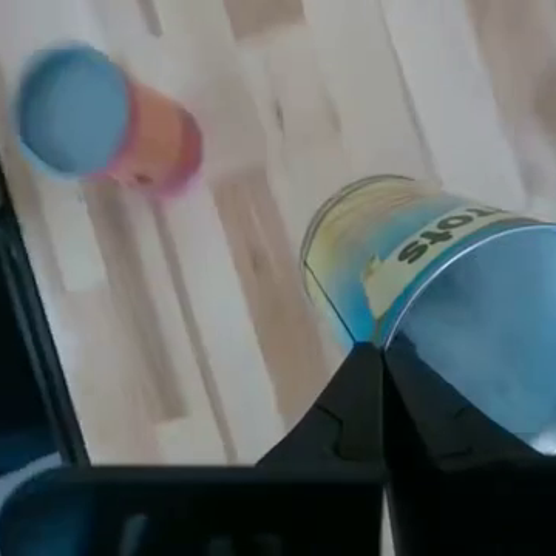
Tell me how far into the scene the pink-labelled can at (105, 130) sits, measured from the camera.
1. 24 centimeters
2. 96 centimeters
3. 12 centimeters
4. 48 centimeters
1
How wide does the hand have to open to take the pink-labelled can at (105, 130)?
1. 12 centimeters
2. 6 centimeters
2
